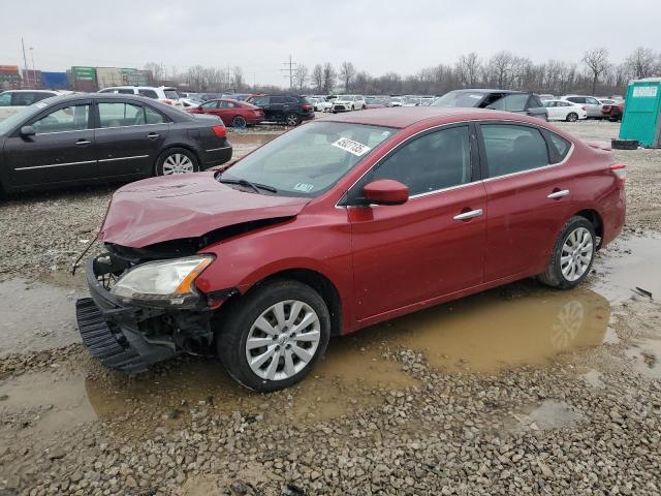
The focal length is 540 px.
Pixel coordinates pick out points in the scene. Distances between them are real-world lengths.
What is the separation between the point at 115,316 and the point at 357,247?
1.46 metres

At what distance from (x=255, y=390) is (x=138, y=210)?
1356 millimetres

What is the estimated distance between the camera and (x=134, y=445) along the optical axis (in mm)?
2799

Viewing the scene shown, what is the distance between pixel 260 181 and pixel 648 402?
2.87 m

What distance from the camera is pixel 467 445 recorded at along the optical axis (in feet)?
9.32

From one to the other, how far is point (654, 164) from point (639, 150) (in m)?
3.39

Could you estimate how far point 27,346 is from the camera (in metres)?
3.82

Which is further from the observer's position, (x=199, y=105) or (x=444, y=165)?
(x=199, y=105)

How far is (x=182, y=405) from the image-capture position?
3143 mm

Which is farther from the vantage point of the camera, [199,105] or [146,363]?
[199,105]

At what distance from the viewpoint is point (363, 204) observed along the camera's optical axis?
11.3 feet

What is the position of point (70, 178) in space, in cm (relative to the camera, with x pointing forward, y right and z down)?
(797, -381, -102)

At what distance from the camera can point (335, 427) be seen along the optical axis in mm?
2980

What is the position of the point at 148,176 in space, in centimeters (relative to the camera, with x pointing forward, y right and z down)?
(862, -289, -114)

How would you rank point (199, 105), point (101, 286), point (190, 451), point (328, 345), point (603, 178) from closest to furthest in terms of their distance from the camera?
point (190, 451) → point (101, 286) → point (328, 345) → point (603, 178) → point (199, 105)

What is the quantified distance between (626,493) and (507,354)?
136 centimetres

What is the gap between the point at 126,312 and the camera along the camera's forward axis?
9.59ft

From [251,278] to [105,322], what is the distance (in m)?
1.10

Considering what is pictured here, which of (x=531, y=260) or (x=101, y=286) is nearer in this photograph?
(x=101, y=286)

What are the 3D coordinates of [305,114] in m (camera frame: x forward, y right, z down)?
(26.08, -1.21, -6.42)

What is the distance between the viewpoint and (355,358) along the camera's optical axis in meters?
3.73

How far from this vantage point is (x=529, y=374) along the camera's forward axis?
355 cm

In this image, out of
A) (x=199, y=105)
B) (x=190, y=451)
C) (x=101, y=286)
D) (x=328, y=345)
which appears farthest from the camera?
(x=199, y=105)
